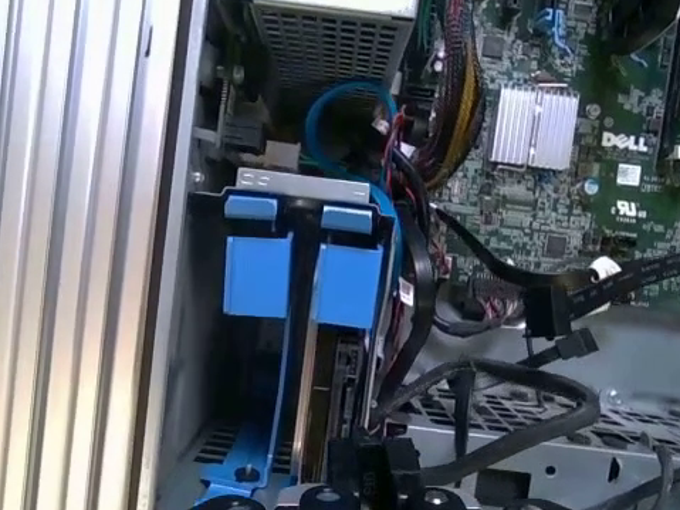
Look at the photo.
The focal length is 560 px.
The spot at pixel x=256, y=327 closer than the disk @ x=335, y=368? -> No
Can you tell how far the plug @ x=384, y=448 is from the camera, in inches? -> 5.9 in from the camera.
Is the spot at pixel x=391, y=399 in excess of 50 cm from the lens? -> No
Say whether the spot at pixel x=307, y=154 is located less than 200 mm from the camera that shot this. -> No
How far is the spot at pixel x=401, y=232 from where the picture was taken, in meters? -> I'd say 0.232 m.
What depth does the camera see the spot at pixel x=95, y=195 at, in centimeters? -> Somewhere near 33.7 cm.
